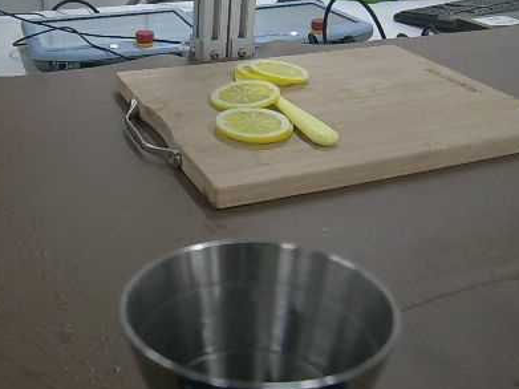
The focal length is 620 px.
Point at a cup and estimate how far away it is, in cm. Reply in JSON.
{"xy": [262, 341], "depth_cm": 18.3}
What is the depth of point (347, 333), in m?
0.172
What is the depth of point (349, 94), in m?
0.557
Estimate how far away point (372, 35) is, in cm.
112.0
